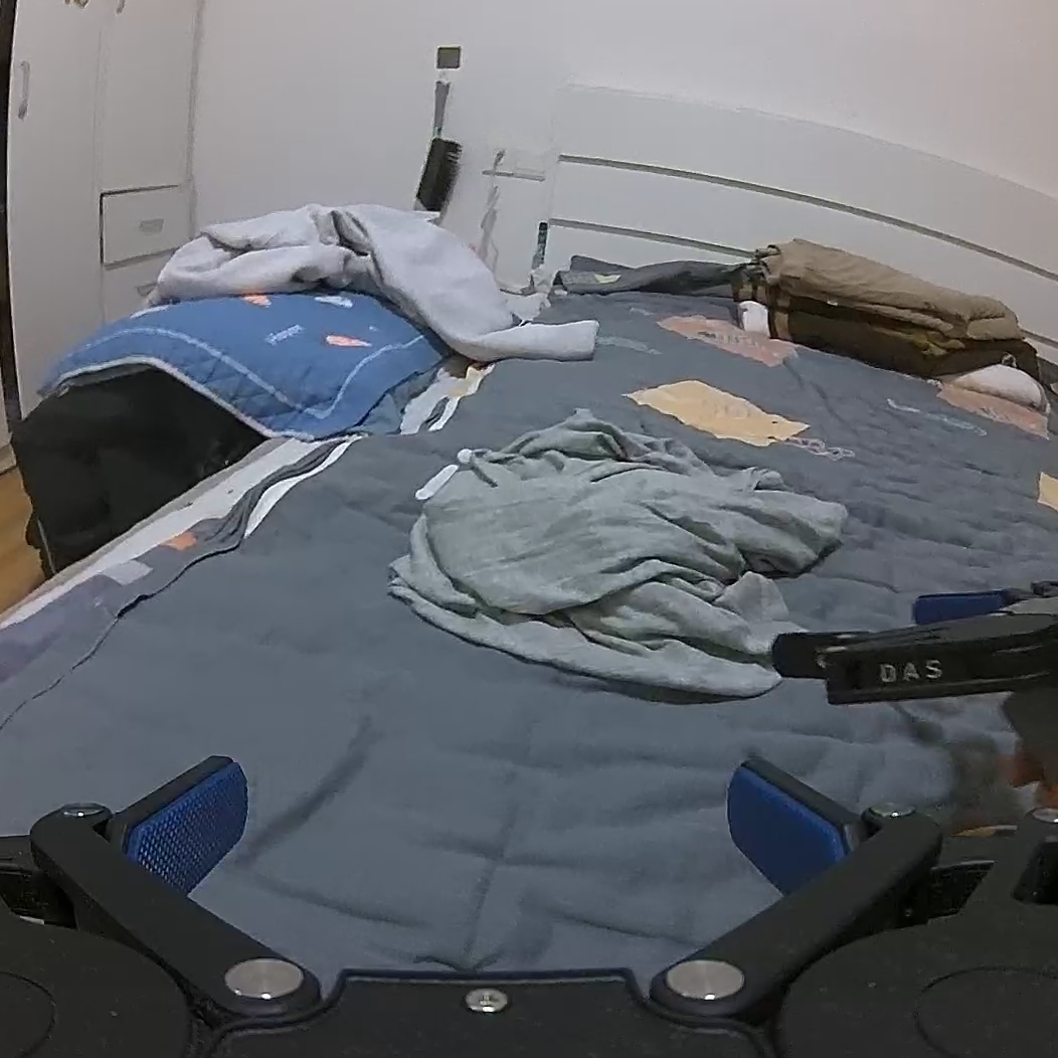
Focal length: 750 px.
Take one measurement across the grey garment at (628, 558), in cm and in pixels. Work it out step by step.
Physical size ≈ 23.0 cm
Endpoints: (436, 496), (786, 609)
Apparent size = √((786 - 436)² + (609 - 496)²) = 368 px
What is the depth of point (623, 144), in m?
1.557
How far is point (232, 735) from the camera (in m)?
0.310
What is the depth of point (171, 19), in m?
1.558
